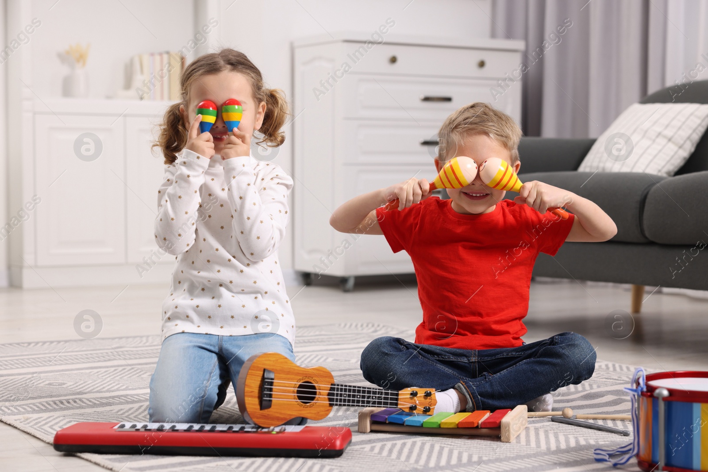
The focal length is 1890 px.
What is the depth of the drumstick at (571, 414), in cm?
302.8
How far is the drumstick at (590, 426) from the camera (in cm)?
298.2
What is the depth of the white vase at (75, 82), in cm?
620.9
